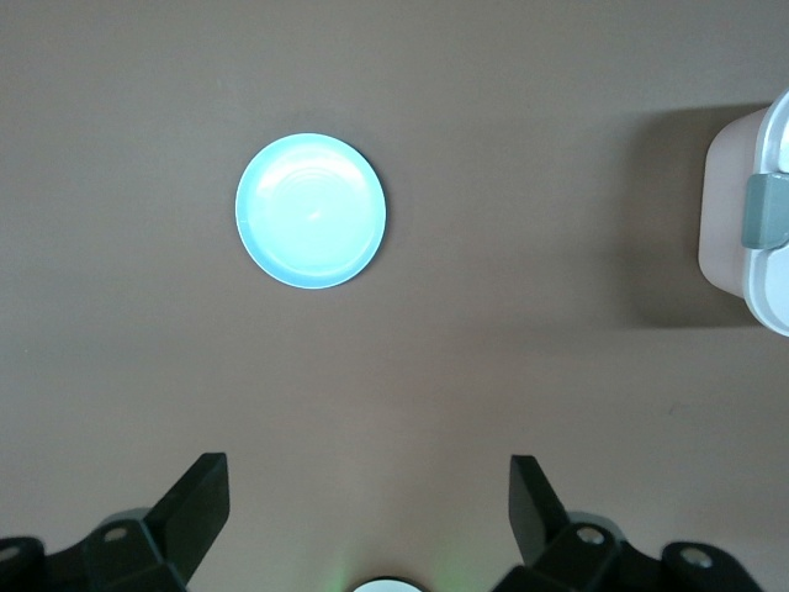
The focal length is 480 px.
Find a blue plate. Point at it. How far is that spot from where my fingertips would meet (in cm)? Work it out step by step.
Where the fingertips would meet: at (368, 481), depth ~ 16.4 cm
Blue plate: at (311, 209), depth ~ 59.1 cm
Forward = object depth - fingertip depth = 59.1 - 16.4 = 42.7 cm
Right of the fingertips ~ -9.8 cm
Down from the fingertips ~ -17.6 cm
Straight-line distance = sqrt(forward**2 + right**2 + down**2) = sqrt(42.7**2 + (-9.8)**2 + (-17.6)**2) = 47.2 cm
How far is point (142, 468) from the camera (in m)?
0.692
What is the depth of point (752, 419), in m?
0.609
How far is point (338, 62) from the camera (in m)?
0.557
